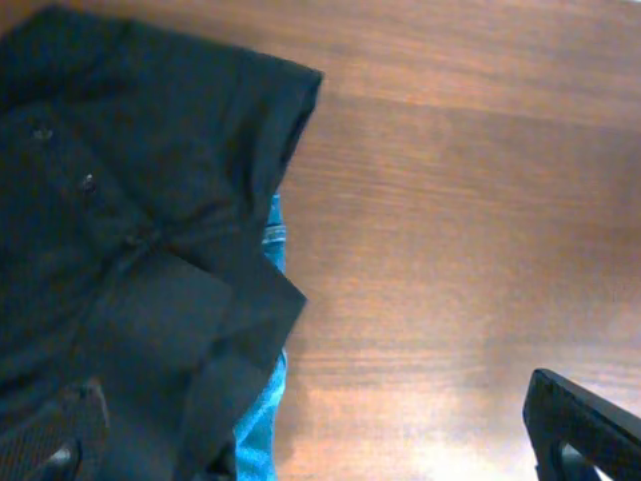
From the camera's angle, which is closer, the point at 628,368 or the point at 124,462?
the point at 124,462

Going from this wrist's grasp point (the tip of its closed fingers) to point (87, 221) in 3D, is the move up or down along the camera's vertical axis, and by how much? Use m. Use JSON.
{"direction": "up", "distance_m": 0.045}

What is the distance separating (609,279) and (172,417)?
0.437m

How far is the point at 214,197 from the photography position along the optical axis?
0.279 meters

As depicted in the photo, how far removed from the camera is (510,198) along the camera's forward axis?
1.436 ft

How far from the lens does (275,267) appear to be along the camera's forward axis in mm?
280

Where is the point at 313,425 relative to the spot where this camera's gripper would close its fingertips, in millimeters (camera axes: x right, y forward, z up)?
(-5, 297, -134)

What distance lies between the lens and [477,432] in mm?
413

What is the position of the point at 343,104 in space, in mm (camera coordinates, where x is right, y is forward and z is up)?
(23, 421, 132)

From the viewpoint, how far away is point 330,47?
0.424 m

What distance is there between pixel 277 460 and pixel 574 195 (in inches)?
15.48

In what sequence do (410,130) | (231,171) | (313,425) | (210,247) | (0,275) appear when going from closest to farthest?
(0,275), (210,247), (231,171), (313,425), (410,130)

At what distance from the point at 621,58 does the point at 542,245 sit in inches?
9.07

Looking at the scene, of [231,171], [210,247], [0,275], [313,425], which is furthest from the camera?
[313,425]

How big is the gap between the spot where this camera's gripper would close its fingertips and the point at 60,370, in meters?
0.171

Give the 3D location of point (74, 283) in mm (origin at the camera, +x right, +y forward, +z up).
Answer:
(-126, 220, -22)

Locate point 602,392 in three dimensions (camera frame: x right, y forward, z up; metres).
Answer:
(0.285, 0.435, -0.153)

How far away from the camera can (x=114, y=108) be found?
28.4cm

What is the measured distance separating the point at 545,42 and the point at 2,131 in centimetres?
49.4

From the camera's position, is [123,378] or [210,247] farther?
[210,247]

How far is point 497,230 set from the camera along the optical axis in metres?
0.433

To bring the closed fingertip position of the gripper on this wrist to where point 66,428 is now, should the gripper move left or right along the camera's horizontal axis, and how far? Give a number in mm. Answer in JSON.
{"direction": "left", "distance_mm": 46}

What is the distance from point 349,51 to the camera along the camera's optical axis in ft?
1.400

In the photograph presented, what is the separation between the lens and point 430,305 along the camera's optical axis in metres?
0.417

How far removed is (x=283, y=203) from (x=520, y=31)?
1.022ft

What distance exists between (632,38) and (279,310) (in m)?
0.496

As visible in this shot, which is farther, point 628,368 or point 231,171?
point 628,368
